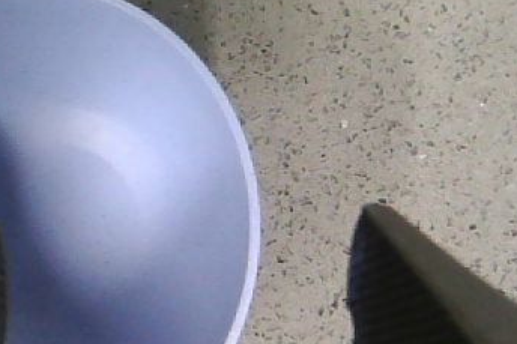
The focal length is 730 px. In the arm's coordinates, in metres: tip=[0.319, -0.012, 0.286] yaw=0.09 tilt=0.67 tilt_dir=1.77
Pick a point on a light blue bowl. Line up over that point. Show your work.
Light blue bowl: pixel (30, 104)
Spot straight below the gripper: (215, 282)
Gap right in the image: about -0.070 m
Gap up in the image: about 0.069 m
Image right, in the arm's axes = (cos(yaw), sin(yaw)) = (cos(0.09), sin(0.09)) = (0.996, 0.090)
Image up, in the arm's axes = (-sin(yaw), cos(yaw)) = (-0.090, 0.996)
Move = gap right * image right + gap up * image up = -0.070 * (0.996, 0.090) + 0.069 * (-0.090, 0.996) = (-0.076, 0.062) m
Goal = tip + move = (0.319, -0.012) + (-0.076, 0.062) = (0.243, 0.050) m
Length of the move = sqrt((-0.076)^2 + 0.062^2) = 0.098 m
Already lined up (within 0.02 m)? 0.098 >= 0.02, so no
